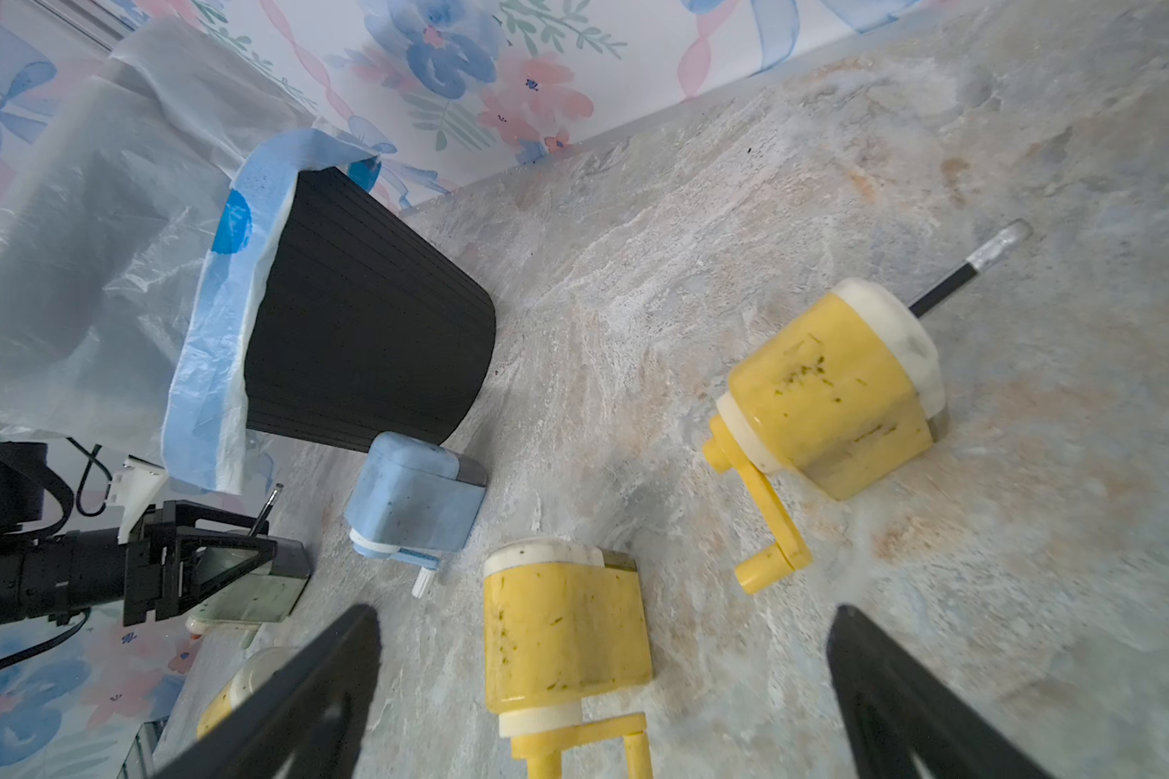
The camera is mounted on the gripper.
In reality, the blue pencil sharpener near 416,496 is 86 mm wide.
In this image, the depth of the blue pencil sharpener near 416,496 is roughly 318 mm.
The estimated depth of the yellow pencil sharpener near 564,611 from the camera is 203 mm.
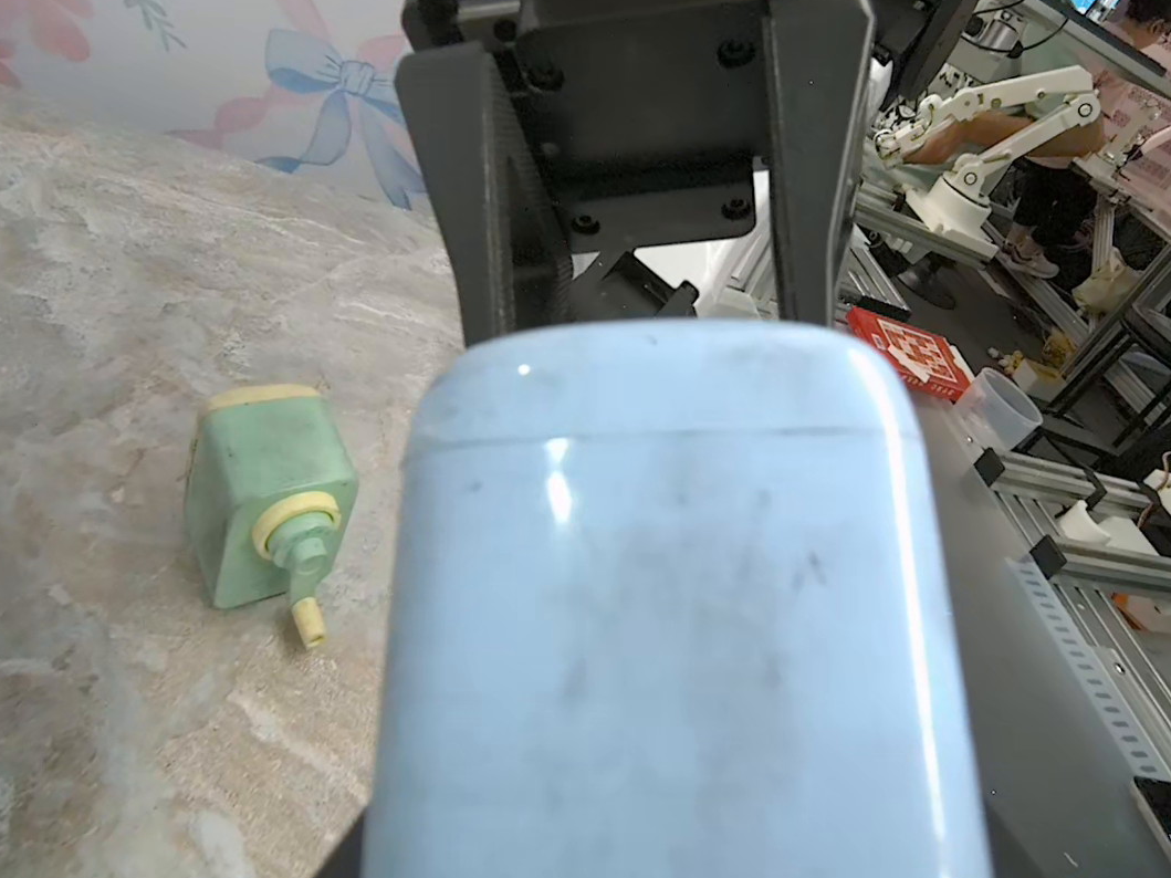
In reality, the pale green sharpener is 73 mm wide.
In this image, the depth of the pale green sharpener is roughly 318 mm.
